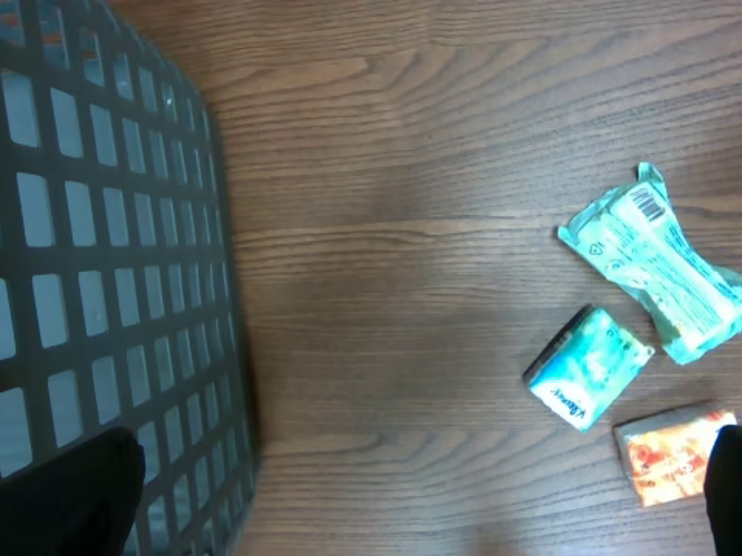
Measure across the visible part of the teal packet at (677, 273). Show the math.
Real size ≈ 12.1 cm
Edge pixels: (605, 196), (734, 334)
Size in pixels = sqrt((734 - 605)^2 + (334 - 196)^2) = 189 px
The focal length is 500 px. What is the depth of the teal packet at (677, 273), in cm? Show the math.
Distance = focal length * real size / size in pixels = 500 * 12.1 / 189 = 32.0 cm
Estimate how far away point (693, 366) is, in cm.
35.9
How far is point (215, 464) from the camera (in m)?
0.30
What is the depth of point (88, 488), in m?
0.07
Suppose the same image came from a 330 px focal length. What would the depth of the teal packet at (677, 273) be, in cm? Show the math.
Distance = focal length * real size / size in pixels = 330 * 12.1 / 189 = 21.1 cm
